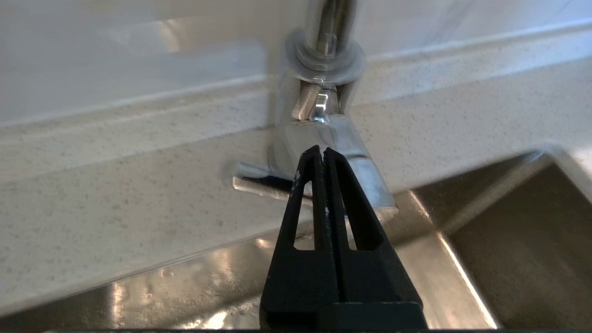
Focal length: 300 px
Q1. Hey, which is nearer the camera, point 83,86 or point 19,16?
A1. point 19,16

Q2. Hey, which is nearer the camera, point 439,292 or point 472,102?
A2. point 472,102

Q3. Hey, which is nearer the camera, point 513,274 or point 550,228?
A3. point 550,228

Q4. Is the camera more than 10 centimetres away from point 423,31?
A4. Yes

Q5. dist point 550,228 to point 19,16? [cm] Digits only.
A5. 46.1

